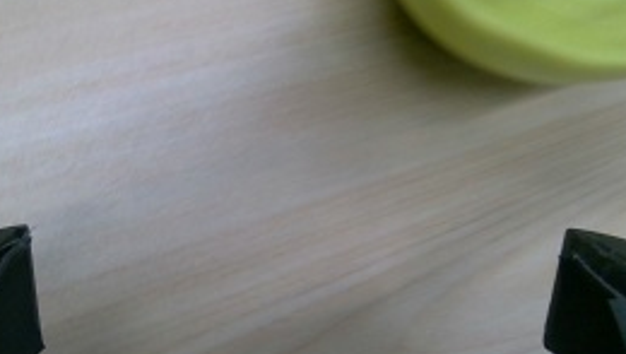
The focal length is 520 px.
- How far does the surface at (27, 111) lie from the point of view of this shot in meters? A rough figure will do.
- 0.12 metres
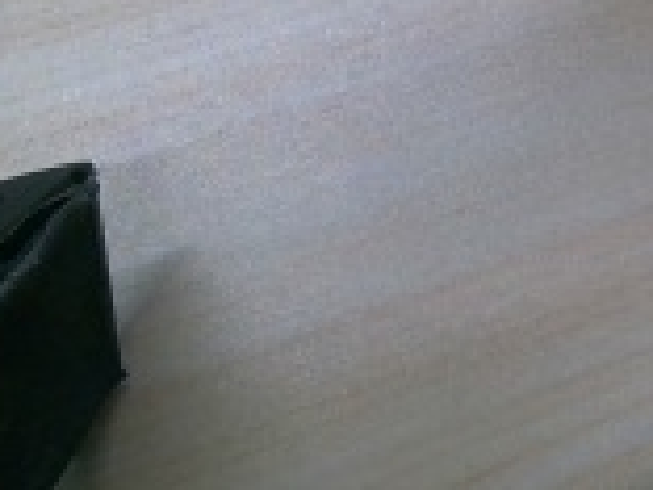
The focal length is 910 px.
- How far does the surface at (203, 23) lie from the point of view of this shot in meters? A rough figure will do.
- 0.11 metres
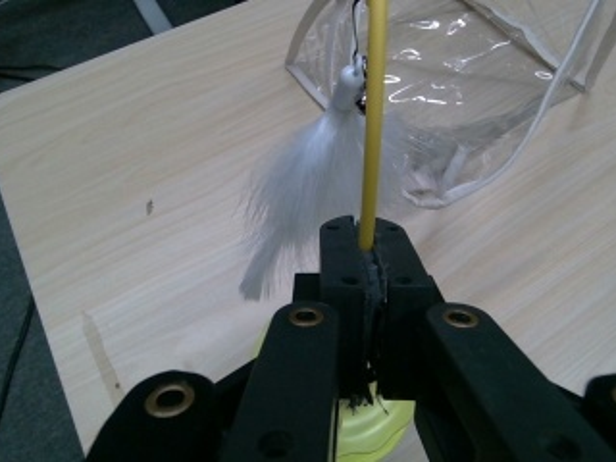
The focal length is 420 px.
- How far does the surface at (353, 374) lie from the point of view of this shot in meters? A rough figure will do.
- 0.09 metres
